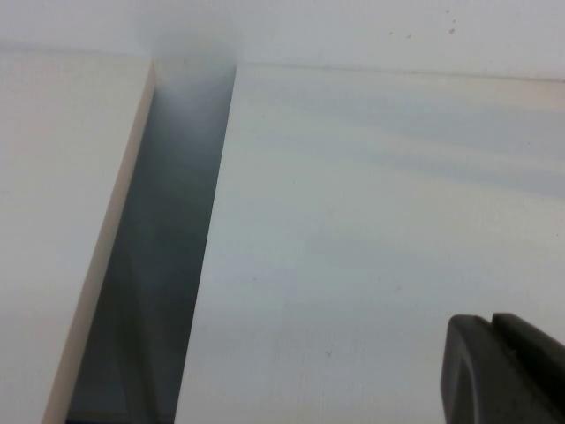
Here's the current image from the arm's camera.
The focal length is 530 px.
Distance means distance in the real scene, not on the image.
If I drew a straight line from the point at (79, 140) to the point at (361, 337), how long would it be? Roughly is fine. 0.29 meters.
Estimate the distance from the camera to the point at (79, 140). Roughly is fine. 0.44 meters.
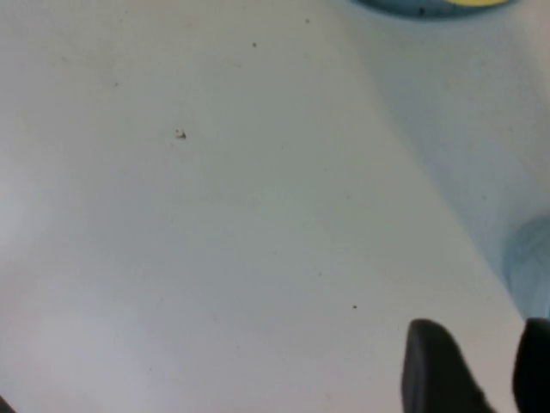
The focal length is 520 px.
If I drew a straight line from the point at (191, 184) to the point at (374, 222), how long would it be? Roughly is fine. 0.11 meters.
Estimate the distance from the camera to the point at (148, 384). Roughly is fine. 0.33 meters.
